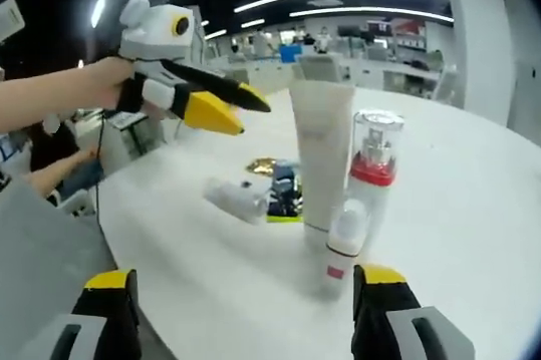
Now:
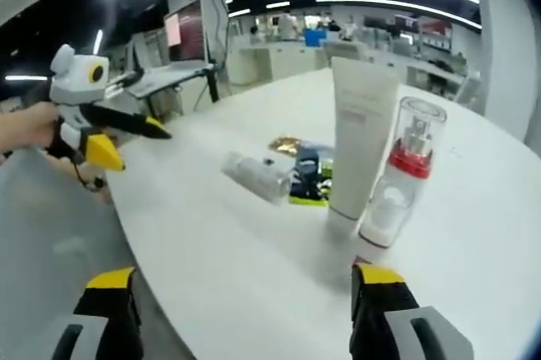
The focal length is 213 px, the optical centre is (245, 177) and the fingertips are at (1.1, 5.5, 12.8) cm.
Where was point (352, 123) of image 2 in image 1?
[313, 142]
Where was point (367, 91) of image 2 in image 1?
[324, 110]
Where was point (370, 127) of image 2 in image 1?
[331, 144]
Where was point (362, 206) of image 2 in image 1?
[331, 218]
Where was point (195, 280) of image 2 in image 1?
[182, 299]
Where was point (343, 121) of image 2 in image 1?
[305, 141]
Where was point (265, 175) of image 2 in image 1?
[243, 197]
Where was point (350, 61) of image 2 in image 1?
[308, 82]
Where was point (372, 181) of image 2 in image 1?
[340, 193]
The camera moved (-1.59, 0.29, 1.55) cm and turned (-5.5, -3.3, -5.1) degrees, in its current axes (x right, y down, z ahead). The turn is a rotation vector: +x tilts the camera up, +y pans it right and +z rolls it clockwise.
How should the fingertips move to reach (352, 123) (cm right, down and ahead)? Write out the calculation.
Match in image 1: (313, 142)
Lens distortion: too large to triangulate
Estimated depth ≈ 15.9 cm
Right of the camera ≈ 9.0 cm
Down from the camera ≈ -4.5 cm
From the fingertips = (right, down, depth) - fingertips = (9.0, -4.5, 15.9) - (1.1, 5.5, 12.8) = (7.9, -10.0, 3.1) cm
If I closed now, would that point be between the fingertips? no
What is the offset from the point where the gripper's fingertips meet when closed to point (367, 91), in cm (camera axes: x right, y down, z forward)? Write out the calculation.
Match in image 1: (324, 110)
Lens distortion: too large to triangulate
Estimated depth ≈ 13.6 cm
Right of the camera ≈ 9.5 cm
Down from the camera ≈ -6.7 cm
From the fingertips = (right, down, depth) - fingertips = (9.5, -6.7, 13.6) - (1.1, 5.5, 12.8) = (8.4, -12.2, 0.8) cm
If I closed now, would that point be between the fingertips? no
